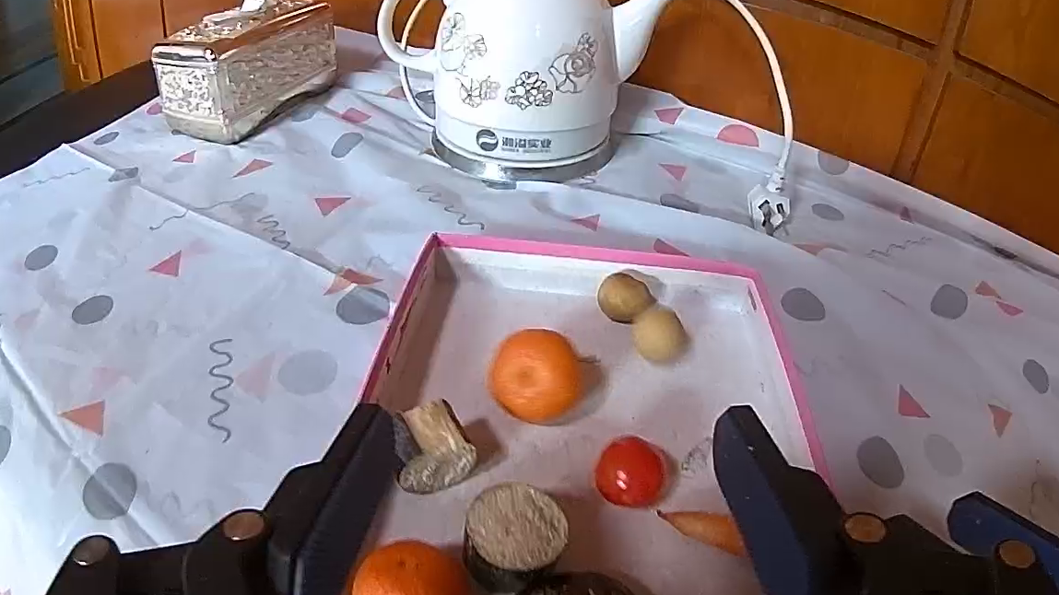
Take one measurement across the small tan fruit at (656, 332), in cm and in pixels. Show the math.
Real size: about 2.9 cm
Opposite edges: (644, 310), (672, 360)
Size in pixels = sqrt((672 - 644)^2 + (360 - 310)^2) = 57 px
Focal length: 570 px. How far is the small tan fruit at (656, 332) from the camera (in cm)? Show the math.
Distance = focal length * real size / size in pixels = 570 * 2.9 / 57 = 29.0 cm
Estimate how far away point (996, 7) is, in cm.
34.3
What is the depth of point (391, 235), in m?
0.352
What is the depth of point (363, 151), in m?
0.434
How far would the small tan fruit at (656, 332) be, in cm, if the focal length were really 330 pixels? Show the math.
Distance = focal length * real size / size in pixels = 330 * 2.9 / 57 = 16.8 cm
